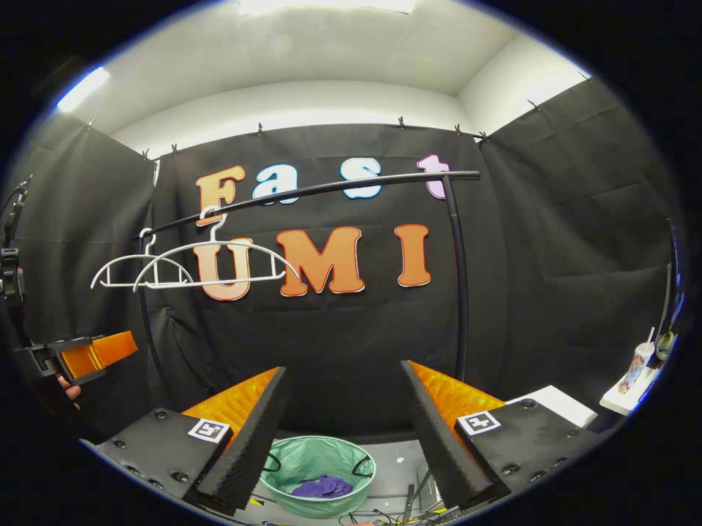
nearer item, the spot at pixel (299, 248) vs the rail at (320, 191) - The rail at (320, 191)
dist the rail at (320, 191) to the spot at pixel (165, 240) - 108 cm
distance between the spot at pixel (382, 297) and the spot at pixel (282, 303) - 47 cm
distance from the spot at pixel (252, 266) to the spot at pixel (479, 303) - 116 cm
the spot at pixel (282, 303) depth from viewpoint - 106 cm
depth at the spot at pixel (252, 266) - 104 cm
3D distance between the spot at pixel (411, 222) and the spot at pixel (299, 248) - 55 cm
